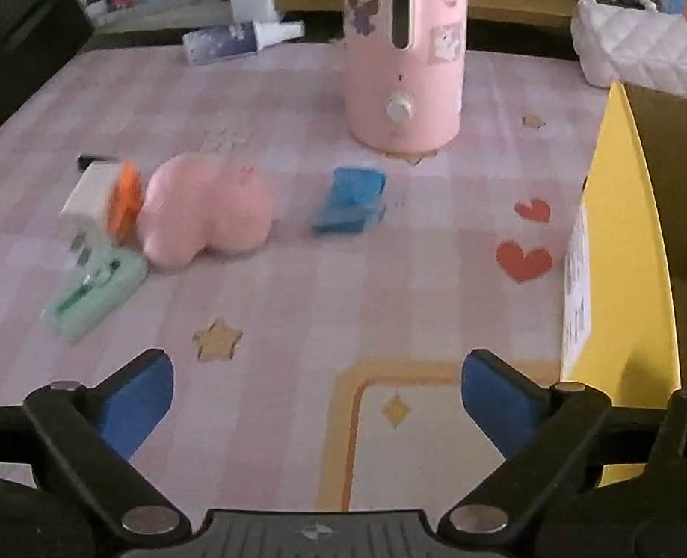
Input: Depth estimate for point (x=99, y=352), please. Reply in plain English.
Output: The depth of point (x=99, y=352) is 11.1 inches.
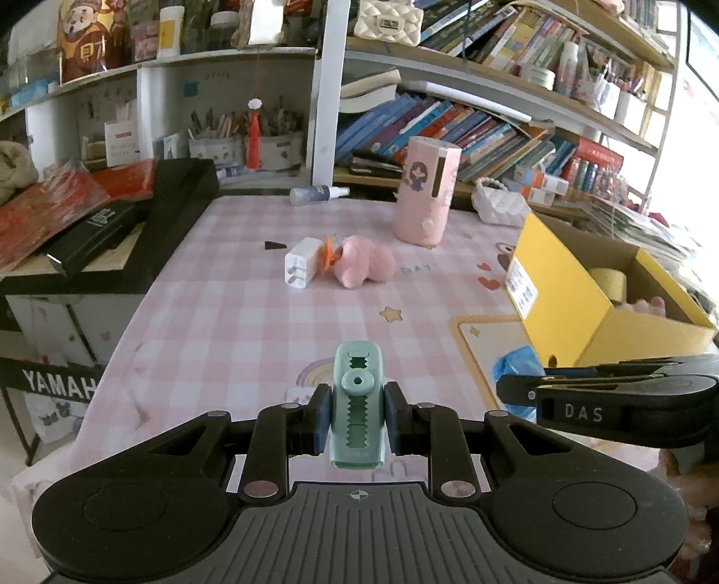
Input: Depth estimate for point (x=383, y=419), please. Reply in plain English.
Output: The depth of point (x=383, y=419) is 4.8 inches.
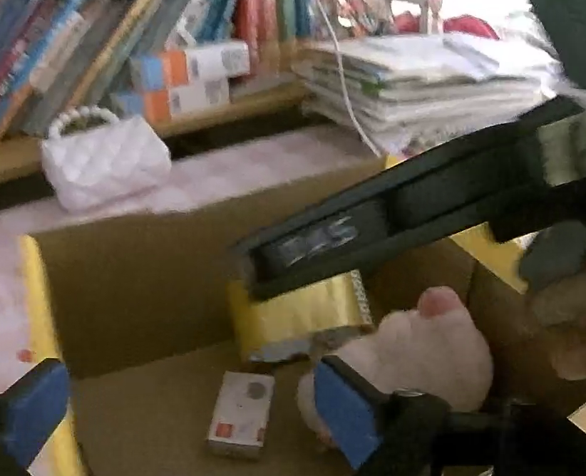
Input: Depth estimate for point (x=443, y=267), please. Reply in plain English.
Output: The depth of point (x=443, y=267) is 12.8 inches.
